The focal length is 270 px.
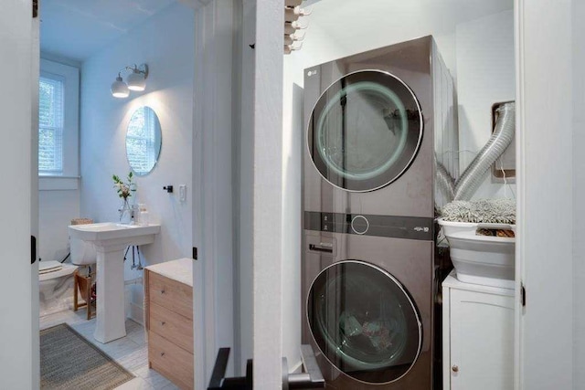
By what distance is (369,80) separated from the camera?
1410 mm

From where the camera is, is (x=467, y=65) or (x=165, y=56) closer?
(x=467, y=65)

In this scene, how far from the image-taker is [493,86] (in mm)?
1686

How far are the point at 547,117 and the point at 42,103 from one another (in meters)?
4.25

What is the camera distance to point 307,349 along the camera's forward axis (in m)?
0.49

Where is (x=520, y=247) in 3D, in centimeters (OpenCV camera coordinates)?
(76, 18, 91)

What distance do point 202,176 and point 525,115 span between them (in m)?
1.13

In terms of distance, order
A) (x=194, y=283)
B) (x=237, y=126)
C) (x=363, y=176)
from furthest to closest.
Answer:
(x=363, y=176), (x=194, y=283), (x=237, y=126)

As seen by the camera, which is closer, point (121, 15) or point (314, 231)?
point (314, 231)

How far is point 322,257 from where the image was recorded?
156 centimetres

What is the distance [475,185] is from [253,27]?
67.0 inches

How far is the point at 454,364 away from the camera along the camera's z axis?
1.19 m

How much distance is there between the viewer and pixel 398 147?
1337 millimetres

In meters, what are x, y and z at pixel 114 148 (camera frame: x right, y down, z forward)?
(-1.88, -0.49, 2.88)

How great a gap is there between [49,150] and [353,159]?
352cm

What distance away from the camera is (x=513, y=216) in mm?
1209

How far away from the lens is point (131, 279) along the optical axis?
106 inches

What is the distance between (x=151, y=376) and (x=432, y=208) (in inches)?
79.8

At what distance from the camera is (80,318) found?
2.64 metres

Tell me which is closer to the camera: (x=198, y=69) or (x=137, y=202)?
(x=198, y=69)

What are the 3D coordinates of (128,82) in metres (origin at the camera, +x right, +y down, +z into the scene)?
(-1.48, -1.01, 2.46)

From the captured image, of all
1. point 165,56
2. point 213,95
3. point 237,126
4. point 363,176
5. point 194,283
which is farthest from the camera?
point 165,56

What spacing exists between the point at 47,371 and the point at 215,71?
2361 mm
